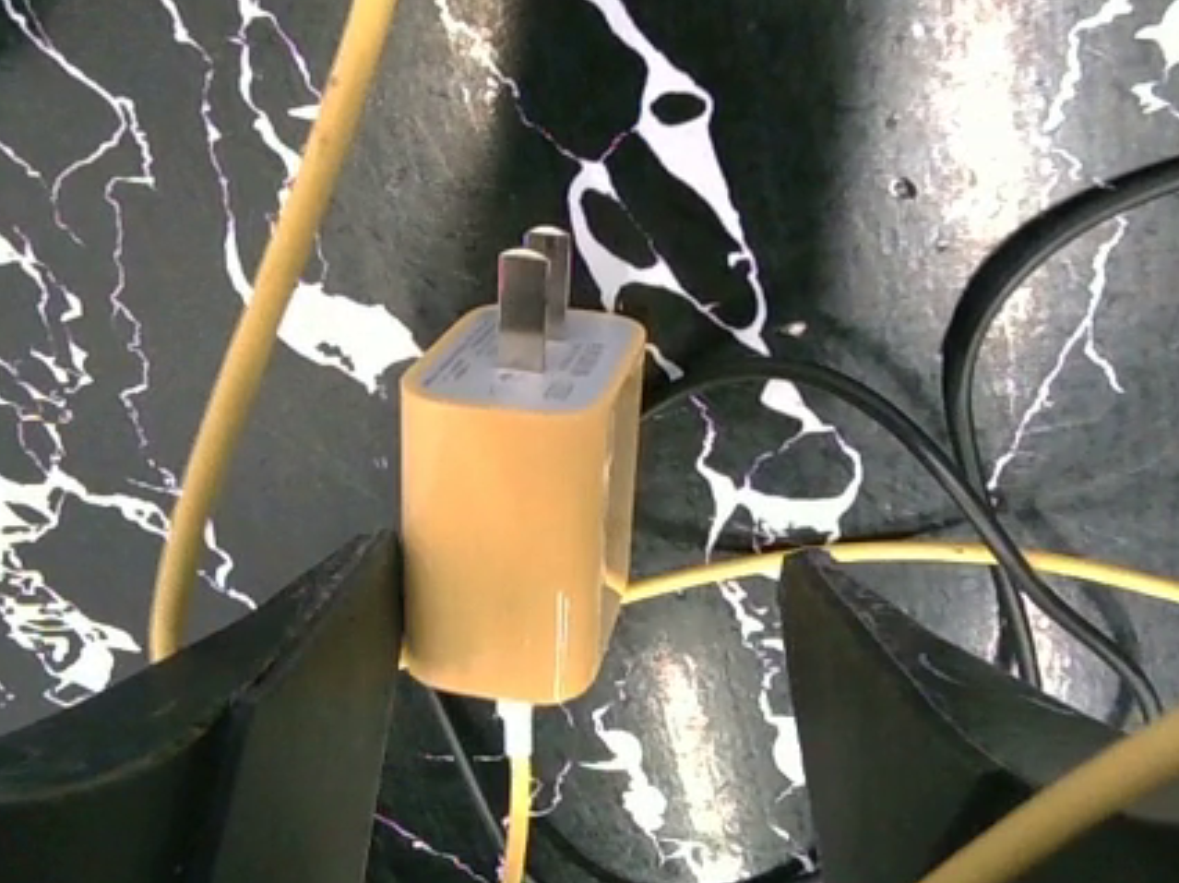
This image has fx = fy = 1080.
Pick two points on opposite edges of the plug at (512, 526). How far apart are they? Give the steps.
Actual size ≈ 6.4 cm
Edge pixels: (501, 699), (531, 230)
Size in pixels = sqrt((531 - 501)^2 + (699 - 230)^2) = 470 px
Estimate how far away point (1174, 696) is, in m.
0.192
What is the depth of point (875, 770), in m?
0.100
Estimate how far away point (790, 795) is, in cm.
21.4
